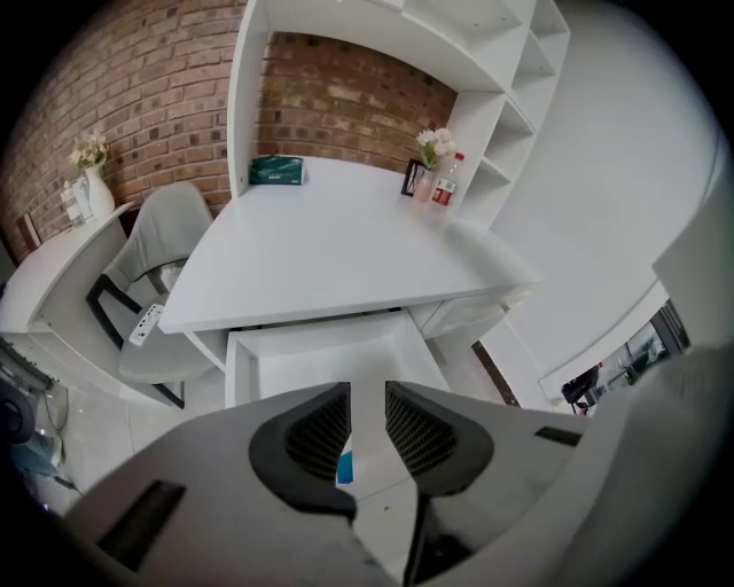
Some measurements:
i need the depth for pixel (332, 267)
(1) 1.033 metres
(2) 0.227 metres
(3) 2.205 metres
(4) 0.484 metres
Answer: (2) 0.227 metres
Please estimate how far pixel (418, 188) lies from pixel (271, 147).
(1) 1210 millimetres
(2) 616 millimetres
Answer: (2) 616 millimetres
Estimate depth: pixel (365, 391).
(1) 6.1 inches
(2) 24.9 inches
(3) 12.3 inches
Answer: (3) 12.3 inches
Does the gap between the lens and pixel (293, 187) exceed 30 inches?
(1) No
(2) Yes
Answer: (1) No
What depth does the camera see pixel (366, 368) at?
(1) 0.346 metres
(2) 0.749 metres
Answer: (1) 0.346 metres
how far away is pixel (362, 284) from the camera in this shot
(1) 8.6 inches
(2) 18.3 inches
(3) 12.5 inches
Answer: (1) 8.6 inches
